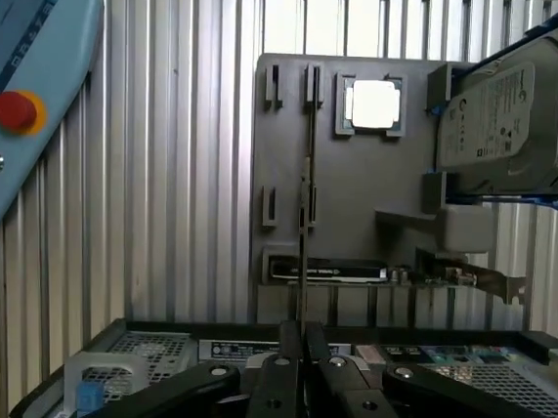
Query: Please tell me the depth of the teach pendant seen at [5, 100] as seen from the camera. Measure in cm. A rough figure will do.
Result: I'd say 30 centimetres.
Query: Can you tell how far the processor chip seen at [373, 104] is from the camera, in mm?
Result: I'd say 353 millimetres.
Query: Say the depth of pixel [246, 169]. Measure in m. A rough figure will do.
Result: Estimated at 0.37 metres.
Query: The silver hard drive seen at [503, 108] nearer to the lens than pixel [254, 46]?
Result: Yes.
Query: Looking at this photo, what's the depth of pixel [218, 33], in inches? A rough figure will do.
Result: I'd say 14 inches.
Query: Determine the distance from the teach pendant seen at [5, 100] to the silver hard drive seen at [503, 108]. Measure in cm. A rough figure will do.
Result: Looks like 38 centimetres.
